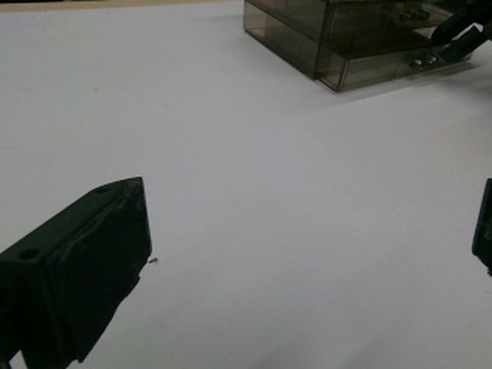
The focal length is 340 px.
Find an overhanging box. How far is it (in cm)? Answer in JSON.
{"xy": [357, 43], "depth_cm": 31.9}
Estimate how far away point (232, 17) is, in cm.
41.5
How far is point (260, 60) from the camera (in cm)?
33.5
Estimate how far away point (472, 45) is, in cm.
32.8
